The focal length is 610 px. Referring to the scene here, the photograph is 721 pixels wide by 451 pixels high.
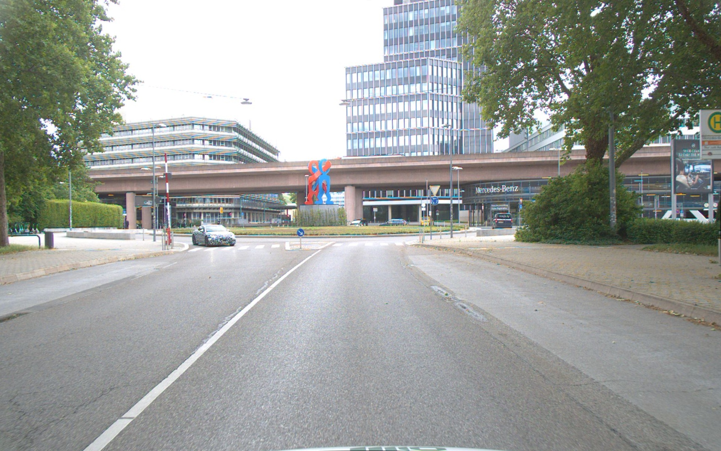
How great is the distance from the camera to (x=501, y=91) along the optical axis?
35445 millimetres

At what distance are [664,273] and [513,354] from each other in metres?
8.61

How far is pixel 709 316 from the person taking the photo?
9.00m

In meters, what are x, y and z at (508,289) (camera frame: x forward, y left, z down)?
(13.68, -3.20, 1.46)

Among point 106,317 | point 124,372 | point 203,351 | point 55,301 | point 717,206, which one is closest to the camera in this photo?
point 124,372

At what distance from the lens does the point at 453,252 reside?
28.2 meters

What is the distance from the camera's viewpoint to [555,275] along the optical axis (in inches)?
624

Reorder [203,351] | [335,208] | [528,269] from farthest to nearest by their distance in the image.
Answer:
[335,208]
[528,269]
[203,351]

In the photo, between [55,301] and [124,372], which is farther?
[55,301]

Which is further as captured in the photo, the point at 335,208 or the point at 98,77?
the point at 335,208

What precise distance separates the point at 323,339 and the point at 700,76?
2518 cm

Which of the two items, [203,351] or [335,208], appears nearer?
[203,351]

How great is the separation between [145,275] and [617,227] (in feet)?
75.3

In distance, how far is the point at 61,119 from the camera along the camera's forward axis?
30703mm

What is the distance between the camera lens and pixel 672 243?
86.2 feet

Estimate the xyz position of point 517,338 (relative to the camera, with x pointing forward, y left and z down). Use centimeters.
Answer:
(830, -206, 151)

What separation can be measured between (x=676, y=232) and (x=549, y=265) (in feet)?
40.2

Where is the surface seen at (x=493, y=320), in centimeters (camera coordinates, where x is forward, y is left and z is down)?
(975, -205, 151)

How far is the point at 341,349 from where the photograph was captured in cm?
747

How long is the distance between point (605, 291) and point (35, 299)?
41.0 feet

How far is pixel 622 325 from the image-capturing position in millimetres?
8852

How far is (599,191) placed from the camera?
105 feet

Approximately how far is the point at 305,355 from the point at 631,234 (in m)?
28.0
